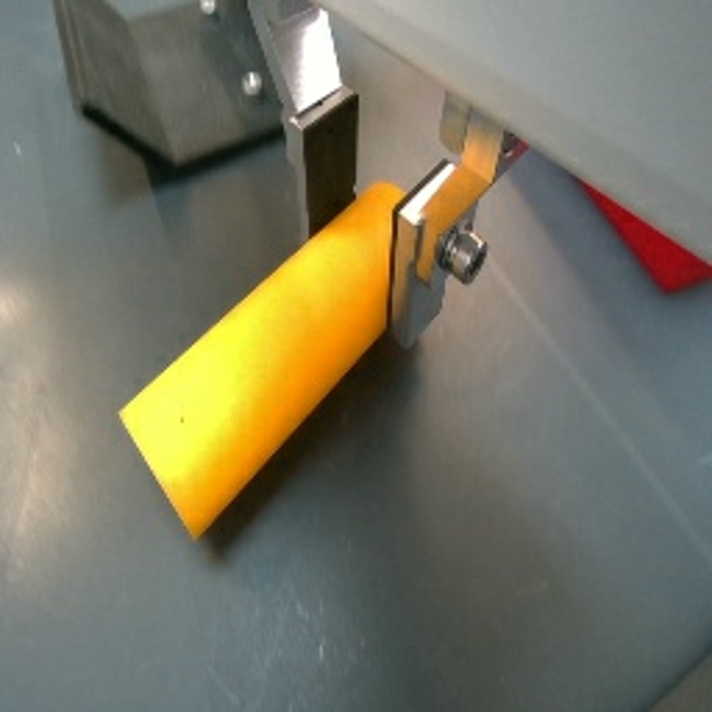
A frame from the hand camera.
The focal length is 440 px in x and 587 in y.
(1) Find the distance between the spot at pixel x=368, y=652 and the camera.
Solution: about 11.1 cm
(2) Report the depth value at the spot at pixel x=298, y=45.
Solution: about 12.0 cm
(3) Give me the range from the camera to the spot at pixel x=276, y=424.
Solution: about 11.8 cm
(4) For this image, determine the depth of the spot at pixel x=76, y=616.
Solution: about 11.5 cm
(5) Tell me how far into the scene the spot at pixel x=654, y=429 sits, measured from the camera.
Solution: about 13.9 cm
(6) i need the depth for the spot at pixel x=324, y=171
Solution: about 13.6 cm
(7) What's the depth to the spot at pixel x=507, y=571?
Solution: about 12.0 cm
